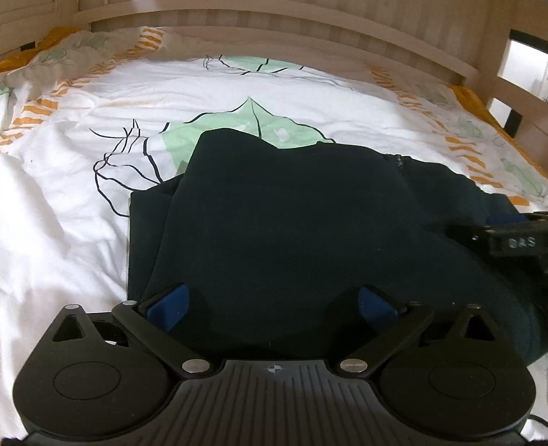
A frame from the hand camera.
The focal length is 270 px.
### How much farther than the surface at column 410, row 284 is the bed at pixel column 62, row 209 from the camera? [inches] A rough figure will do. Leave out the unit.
1

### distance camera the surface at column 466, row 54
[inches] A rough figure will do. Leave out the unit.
32

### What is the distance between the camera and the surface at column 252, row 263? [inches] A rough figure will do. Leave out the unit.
6

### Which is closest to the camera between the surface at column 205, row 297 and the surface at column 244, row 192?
surface at column 205, row 297

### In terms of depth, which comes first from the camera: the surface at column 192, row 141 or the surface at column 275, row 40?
surface at column 192, row 141

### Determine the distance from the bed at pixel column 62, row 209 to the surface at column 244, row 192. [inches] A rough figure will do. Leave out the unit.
6

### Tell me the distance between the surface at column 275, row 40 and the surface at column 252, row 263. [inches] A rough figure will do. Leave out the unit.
37

